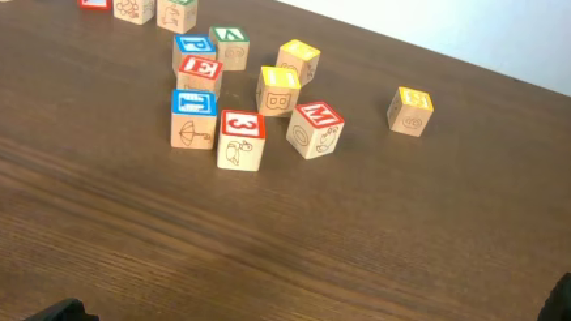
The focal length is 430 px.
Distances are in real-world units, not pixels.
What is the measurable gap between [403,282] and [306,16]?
0.394 metres

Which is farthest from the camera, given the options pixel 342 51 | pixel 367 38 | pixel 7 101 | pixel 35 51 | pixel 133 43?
pixel 367 38

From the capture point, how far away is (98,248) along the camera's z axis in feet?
0.773

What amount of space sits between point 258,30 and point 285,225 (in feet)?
0.941

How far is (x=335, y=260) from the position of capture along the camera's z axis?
265 mm

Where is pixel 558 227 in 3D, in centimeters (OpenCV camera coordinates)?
(22.5, 5.6, 34.0)

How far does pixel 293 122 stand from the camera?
1.101ft

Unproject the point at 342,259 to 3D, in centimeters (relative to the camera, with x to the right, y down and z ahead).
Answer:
(3.7, 6.3, 26.7)

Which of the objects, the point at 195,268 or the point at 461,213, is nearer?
the point at 195,268

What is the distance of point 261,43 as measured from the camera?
467 mm

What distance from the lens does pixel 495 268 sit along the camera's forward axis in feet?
0.949

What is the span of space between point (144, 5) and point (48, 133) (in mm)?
195

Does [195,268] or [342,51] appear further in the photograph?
[342,51]

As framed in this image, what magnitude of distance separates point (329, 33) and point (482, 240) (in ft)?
1.060

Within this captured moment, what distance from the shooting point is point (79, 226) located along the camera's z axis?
0.800ft

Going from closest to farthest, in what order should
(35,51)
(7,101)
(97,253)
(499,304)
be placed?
(97,253)
(499,304)
(7,101)
(35,51)

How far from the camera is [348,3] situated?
55.4 cm

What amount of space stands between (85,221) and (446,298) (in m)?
0.224

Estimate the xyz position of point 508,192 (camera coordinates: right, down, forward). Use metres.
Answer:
(0.195, 0.028, 0.362)

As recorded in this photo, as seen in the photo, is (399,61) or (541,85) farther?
(541,85)

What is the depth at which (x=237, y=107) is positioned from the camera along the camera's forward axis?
0.367 metres

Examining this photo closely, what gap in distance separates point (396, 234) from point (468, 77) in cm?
31.9

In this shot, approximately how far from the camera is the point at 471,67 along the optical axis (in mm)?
554
